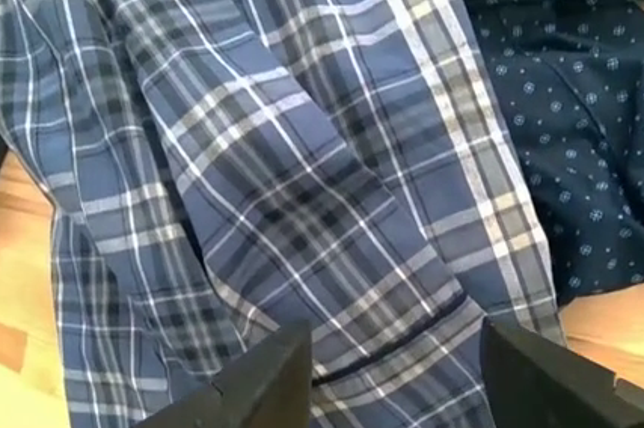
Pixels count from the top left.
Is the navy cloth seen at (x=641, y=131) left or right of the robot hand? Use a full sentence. Horizontally, the navy cloth seen at (x=641, y=131) is offset from the gripper to the right.
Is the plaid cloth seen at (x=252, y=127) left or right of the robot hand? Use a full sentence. Horizontally, the plaid cloth seen at (x=252, y=127) is offset from the gripper to the left.
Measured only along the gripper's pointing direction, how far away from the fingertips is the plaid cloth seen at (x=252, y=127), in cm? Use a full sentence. The fingertips would draw even with the plaid cloth seen at (x=252, y=127) after a forward move of 11.5 cm.
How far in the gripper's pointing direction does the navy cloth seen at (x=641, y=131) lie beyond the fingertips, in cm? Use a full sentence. Looking down the gripper's axis, the fingertips are behind the navy cloth seen at (x=641, y=131) by 14.0 cm.
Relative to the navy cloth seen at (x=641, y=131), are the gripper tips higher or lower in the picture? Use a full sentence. In the picture, the gripper tips appear lower than the navy cloth seen at (x=641, y=131).
